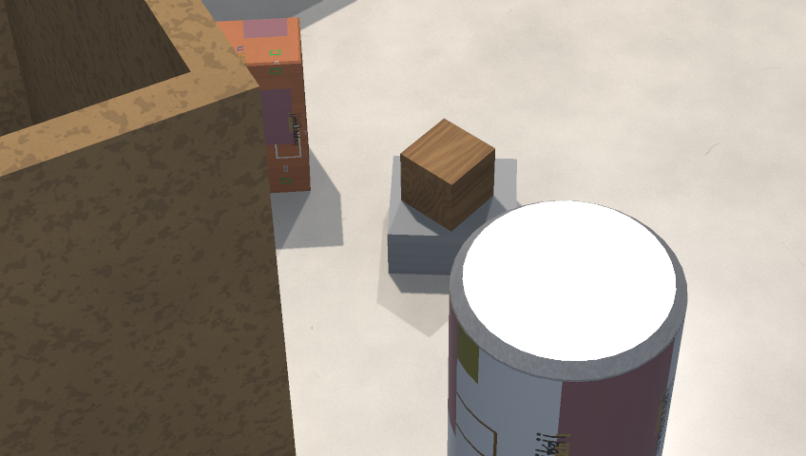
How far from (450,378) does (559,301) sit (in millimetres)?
53

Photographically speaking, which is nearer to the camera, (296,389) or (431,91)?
(296,389)

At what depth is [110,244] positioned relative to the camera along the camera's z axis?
446 mm

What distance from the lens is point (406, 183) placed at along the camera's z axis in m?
0.669

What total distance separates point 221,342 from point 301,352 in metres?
0.163

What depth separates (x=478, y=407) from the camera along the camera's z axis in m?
0.543

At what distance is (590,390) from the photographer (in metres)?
0.516

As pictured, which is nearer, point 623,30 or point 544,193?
point 544,193

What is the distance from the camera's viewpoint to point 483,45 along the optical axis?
775 millimetres

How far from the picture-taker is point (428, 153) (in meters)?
0.659

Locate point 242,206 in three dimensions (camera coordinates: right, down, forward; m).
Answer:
(-0.043, -0.006, 0.460)

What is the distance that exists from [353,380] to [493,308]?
0.437ft

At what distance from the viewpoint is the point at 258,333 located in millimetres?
499

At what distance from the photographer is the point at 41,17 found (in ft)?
2.030

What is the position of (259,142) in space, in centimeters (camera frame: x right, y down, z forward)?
(-3.7, -2.2, 44.6)

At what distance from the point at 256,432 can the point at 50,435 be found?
7.1cm

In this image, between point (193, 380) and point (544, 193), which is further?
point (544, 193)

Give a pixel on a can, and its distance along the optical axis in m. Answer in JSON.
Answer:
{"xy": [563, 334], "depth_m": 0.519}
